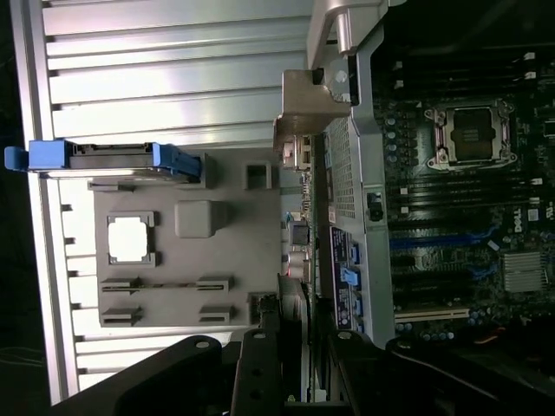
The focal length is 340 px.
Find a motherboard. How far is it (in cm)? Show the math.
Location: (466, 121)
Edges: (464, 55), (464, 335)
Span in the image = 335 - 55 = 280 px
Physical span ~ 31.4 cm
Depth = focal length * physical span / span in the image = 340 * 31.4 / 280 = 38.1 cm
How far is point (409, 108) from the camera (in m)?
0.379
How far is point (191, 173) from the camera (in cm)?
33.1
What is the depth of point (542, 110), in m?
0.381
